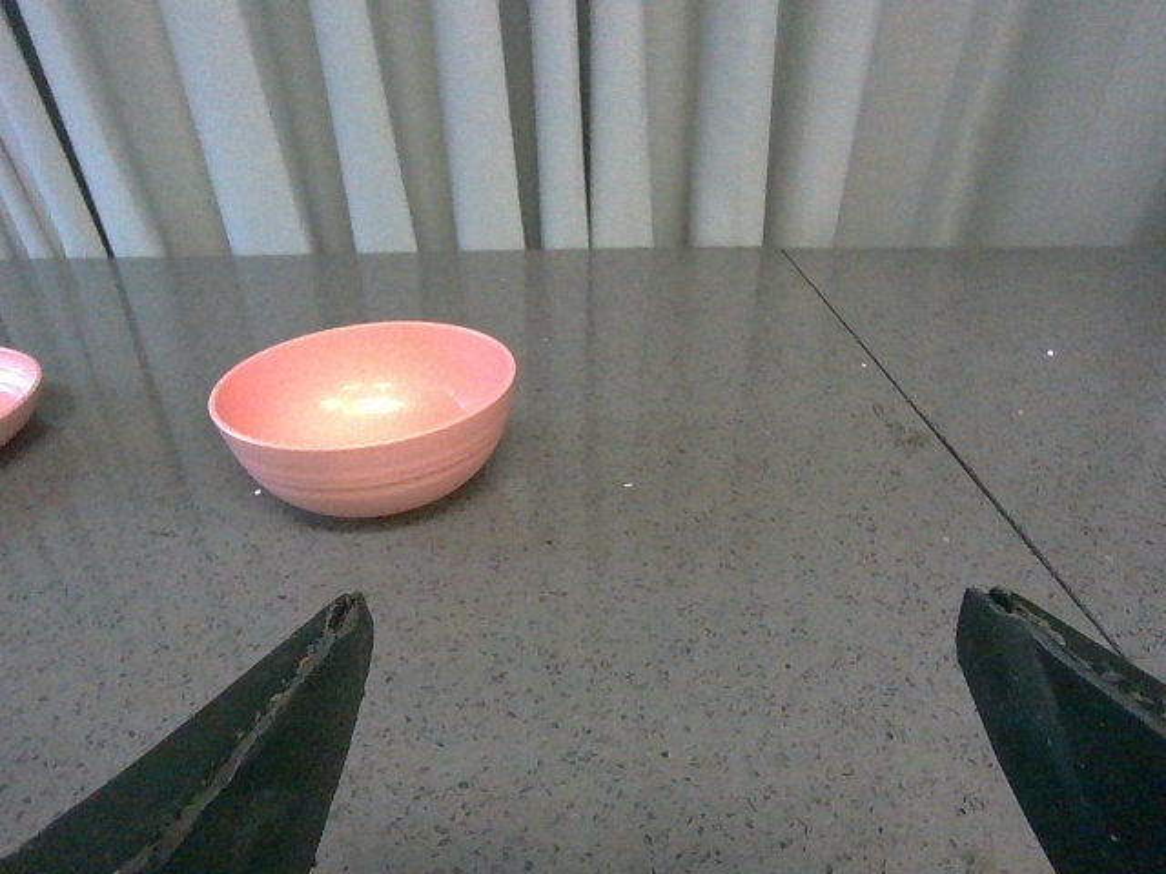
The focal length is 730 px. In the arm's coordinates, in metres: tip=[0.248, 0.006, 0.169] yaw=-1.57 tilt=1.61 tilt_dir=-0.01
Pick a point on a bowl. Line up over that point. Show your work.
Bowl: pixel (357, 419)
Where the gripper would land: below the image
Offset right in the image ≈ -0.132 m
Offset up in the image ≈ 0.272 m
Image right, in the arm's axes = (cos(yaw), sin(yaw)) = (cos(-1.57), sin(-1.57)) = (0.001, -1.000)
Image up, in the arm's axes = (-sin(yaw), cos(yaw)) = (1.000, 0.001)
Move = offset right * image right + offset up * image up = -0.132 * (0.001, -1.000) + 0.272 * (1.000, 0.001) = (0.272, 0.132) m
Goal = tip + move = (0.248, 0.006) + (0.272, 0.132) = (0.520, 0.138) m
Distance to move = sqrt(0.272^2 + 0.132^2) = 0.302 m
Lined up before moving (within 0.02 m)? 0.302 >= 0.02, so no
